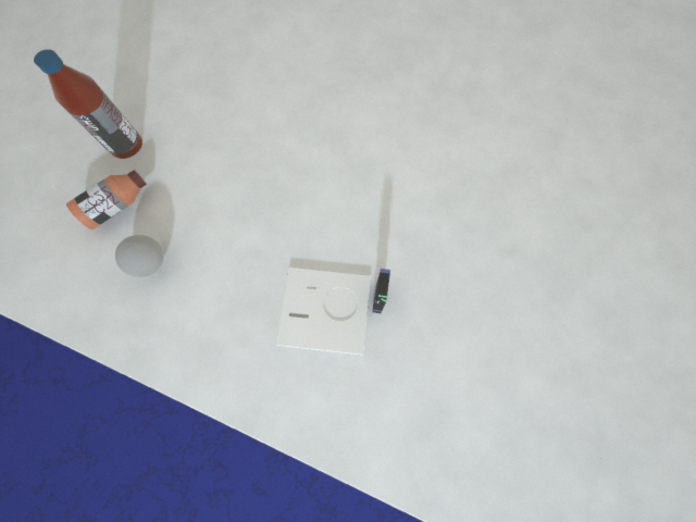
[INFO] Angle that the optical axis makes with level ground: 72°
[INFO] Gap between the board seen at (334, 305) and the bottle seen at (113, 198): 0.288 m
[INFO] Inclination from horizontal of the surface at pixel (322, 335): 0°
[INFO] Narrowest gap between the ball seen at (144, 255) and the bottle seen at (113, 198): 0.067 m
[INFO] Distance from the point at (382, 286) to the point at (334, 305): 0.111 m
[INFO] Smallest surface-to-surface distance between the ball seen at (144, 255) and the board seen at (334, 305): 0.200 m
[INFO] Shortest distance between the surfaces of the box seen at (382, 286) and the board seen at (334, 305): 0.008 m
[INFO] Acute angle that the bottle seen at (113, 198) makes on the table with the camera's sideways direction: 40°
